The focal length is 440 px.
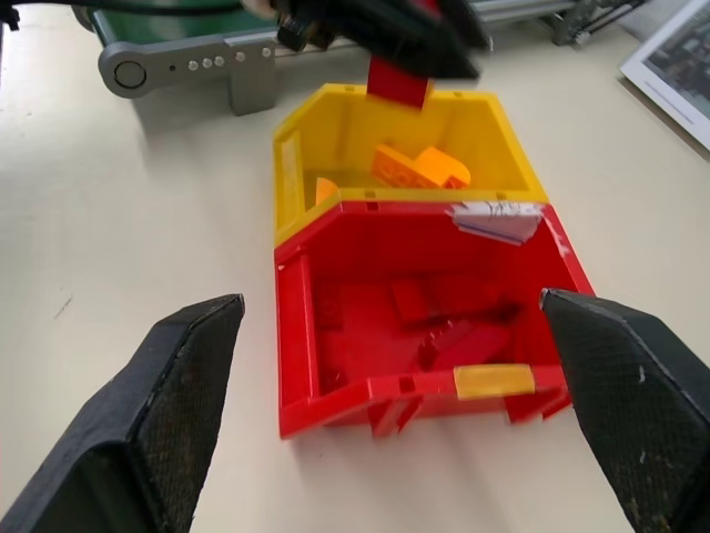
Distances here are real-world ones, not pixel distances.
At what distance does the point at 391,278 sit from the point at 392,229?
0.050 m

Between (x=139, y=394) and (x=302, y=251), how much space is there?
0.205 metres

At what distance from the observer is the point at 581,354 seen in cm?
8.6

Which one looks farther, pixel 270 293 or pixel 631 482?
pixel 270 293

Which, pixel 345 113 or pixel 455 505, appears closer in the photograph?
pixel 455 505

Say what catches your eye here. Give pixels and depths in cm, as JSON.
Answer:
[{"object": "block", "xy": [397, 79], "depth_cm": 22.5}]

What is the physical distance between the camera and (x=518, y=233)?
28.2cm

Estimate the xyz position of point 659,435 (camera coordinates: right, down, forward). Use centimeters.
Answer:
(4.6, 2.5, 6.4)

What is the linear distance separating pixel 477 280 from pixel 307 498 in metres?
0.178

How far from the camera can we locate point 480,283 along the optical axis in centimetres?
30.7

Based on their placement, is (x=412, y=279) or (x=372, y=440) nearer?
(x=372, y=440)

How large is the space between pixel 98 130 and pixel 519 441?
15.85 inches

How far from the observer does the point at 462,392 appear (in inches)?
7.93

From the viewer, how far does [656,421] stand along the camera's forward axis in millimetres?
65

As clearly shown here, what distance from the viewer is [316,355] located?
0.762 ft

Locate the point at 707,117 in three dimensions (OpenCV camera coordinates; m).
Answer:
(0.402, -0.169, 0.486)

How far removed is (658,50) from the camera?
1.723 ft

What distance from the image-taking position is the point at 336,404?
20.1 cm
